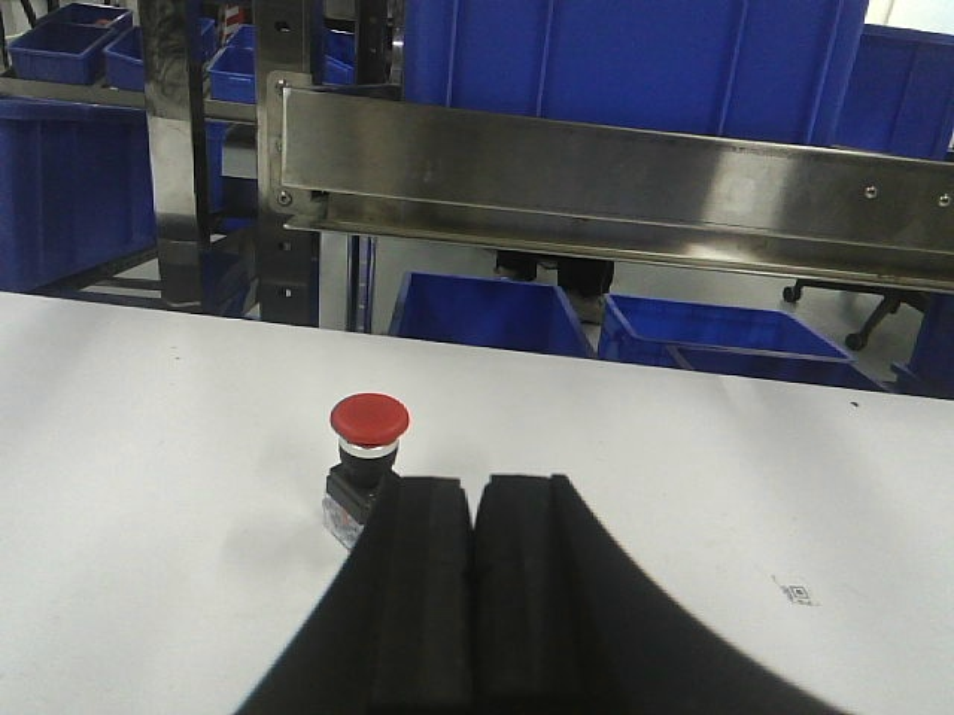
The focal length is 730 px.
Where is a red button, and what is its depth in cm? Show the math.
Location: (368, 420)
Edge pixels: (331, 420), (409, 420)
Apparent size = 409 - 331 = 78 px
Real size ≈ 3.7 cm
Distance from the camera = focal length · real size / apparent size = 730 · 3.7 / 78 = 34.6 cm
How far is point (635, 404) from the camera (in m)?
0.515
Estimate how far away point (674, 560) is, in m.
0.386
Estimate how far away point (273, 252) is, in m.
0.709
